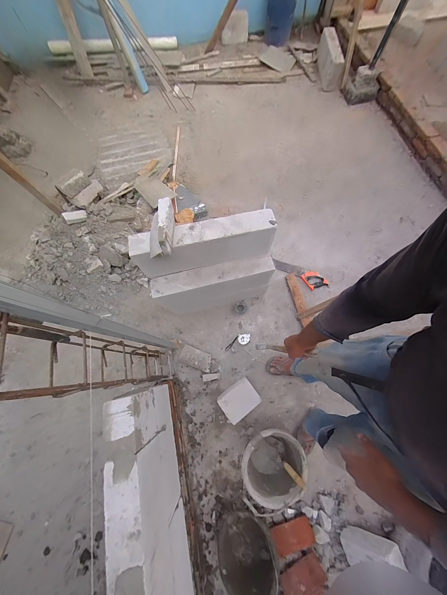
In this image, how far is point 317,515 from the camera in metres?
0.99

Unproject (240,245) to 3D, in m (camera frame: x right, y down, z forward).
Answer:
(0.075, -0.230, 0.889)

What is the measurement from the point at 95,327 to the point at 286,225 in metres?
1.45

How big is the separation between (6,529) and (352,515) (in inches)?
67.95

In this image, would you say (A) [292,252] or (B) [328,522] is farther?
(A) [292,252]

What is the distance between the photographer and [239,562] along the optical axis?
0.87 m

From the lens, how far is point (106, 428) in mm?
626

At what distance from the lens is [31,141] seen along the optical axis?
6.212 feet

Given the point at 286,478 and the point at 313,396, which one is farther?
the point at 313,396

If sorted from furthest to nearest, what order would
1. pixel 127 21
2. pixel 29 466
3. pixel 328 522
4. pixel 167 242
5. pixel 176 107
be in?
1. pixel 176 107
2. pixel 127 21
3. pixel 29 466
4. pixel 328 522
5. pixel 167 242

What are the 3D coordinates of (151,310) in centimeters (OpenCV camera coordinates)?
(-49.2, 9.2, 139.6)

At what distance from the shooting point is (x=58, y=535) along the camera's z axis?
1.01 m

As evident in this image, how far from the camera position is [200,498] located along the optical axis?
1.04 m

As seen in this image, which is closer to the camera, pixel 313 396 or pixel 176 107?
pixel 313 396

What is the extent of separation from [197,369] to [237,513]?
0.65 m

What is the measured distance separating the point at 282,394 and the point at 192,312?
726 millimetres

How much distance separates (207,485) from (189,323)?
2.827ft

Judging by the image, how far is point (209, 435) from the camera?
1134mm

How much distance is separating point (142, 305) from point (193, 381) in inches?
24.22

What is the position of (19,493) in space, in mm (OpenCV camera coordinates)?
(-1067, 1030, 1063)

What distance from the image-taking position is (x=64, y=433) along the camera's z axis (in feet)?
3.83

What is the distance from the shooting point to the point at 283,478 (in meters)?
1.02

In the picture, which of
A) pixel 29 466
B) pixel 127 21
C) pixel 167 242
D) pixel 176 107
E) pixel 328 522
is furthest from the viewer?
pixel 176 107
